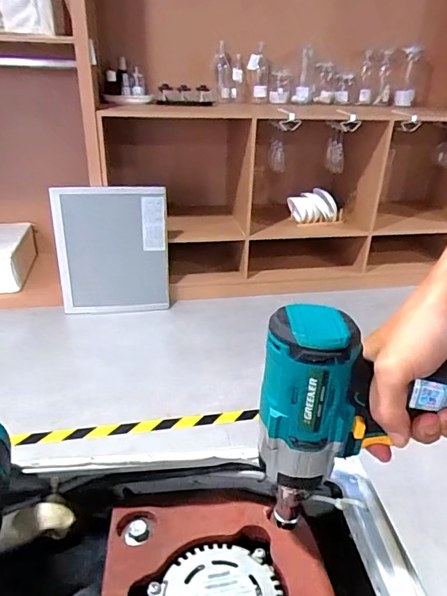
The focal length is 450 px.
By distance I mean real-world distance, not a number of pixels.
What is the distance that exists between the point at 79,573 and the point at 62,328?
4.834ft

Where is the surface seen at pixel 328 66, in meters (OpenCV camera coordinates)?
(0.559, -1.235, 2.413)

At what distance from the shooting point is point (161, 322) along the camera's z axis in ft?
6.192

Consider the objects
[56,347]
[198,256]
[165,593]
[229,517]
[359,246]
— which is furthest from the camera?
[359,246]

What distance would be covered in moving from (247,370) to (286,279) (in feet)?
2.402

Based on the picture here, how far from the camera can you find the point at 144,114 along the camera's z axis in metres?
1.631

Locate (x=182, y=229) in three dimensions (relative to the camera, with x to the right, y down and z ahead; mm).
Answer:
(-184, -311, 2045)

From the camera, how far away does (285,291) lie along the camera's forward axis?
2.275 m

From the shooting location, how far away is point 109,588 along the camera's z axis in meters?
0.295

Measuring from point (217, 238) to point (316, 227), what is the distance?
518mm

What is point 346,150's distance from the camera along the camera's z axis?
2.138 metres

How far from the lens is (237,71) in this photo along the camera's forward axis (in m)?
2.087

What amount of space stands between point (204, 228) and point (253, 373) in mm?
778

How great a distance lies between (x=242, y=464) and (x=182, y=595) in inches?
3.95

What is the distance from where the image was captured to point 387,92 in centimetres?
246.4

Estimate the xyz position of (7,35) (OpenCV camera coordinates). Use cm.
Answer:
(-62.0, -75.5, 130.0)

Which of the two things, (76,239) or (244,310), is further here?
(244,310)

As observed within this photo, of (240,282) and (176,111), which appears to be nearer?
(176,111)

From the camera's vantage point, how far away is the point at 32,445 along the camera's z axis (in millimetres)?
1207

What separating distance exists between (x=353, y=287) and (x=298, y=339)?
2.234 m

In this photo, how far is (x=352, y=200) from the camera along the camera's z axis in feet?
8.200

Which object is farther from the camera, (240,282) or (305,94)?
(305,94)

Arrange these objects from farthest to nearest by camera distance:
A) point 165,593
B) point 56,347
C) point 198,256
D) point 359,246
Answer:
point 359,246 > point 198,256 > point 56,347 > point 165,593
